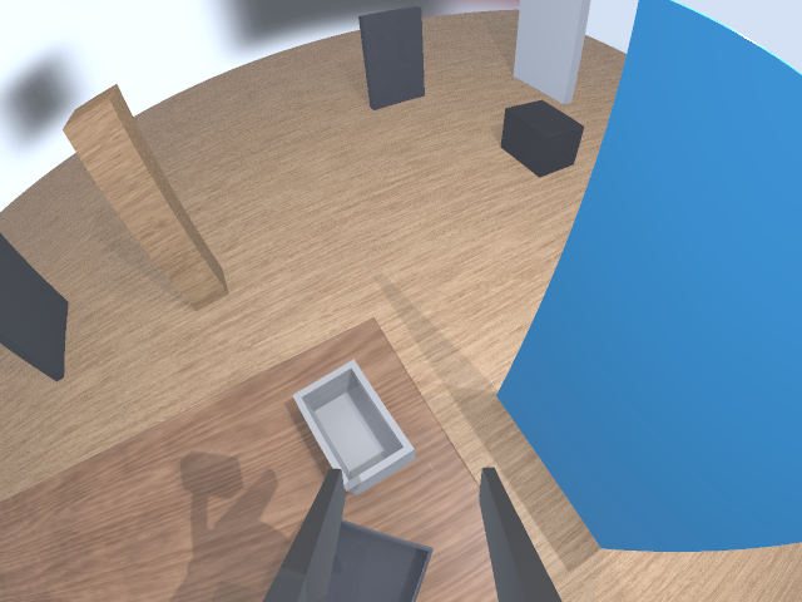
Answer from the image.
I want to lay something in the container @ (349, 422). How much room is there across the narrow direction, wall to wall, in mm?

54 mm

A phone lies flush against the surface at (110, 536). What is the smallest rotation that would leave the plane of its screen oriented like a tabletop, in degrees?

0°

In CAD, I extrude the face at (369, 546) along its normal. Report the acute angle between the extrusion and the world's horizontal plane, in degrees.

90°

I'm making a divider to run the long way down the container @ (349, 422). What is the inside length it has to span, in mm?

89 mm

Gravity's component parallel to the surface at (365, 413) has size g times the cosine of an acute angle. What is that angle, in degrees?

90°

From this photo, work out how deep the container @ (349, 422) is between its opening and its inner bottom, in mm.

44 mm

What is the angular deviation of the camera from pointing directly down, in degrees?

34°

